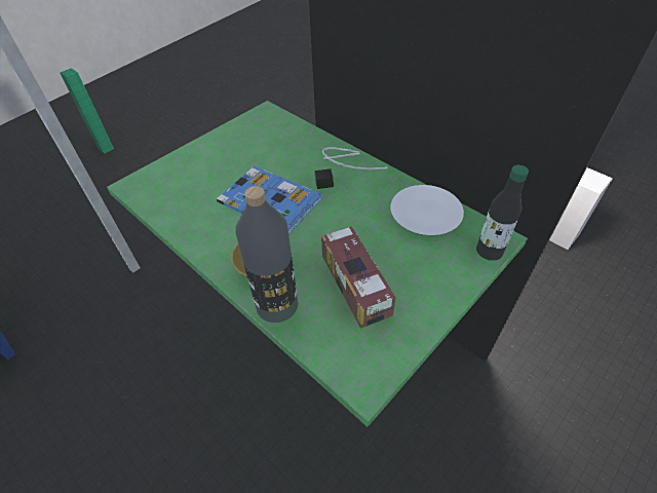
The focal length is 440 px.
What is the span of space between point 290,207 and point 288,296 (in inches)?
12.37

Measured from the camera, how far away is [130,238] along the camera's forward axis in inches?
92.06

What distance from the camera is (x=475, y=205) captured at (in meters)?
1.381

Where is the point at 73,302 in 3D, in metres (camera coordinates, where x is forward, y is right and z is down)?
(2.077, -1.199, 0.263)

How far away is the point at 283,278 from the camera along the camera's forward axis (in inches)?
31.54

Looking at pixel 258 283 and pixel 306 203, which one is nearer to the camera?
pixel 258 283

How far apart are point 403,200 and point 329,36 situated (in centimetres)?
66.0

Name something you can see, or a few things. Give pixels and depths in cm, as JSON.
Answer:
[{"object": "bottle", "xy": [502, 217], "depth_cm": 88.7}, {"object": "block", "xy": [323, 179], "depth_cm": 113.5}, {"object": "plate", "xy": [427, 210], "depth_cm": 108.9}]

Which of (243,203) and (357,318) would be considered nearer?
(357,318)

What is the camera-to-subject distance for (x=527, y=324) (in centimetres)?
193.8

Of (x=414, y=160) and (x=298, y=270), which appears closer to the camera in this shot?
(x=298, y=270)

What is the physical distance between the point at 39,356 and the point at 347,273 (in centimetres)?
168.1

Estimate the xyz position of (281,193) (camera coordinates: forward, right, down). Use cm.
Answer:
(113.3, -12.0, -13.6)

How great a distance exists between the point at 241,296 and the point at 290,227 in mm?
211

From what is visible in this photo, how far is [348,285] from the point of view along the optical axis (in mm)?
865

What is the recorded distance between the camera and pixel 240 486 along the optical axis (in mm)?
1542

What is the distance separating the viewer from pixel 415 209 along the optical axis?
1.093 m

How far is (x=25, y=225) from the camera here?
7.957 feet
